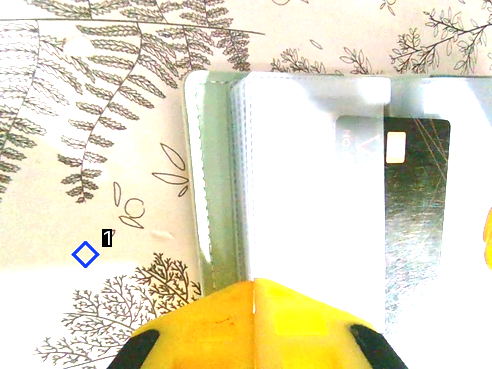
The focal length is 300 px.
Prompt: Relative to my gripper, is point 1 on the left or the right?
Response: Left.

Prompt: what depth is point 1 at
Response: 8.5cm.

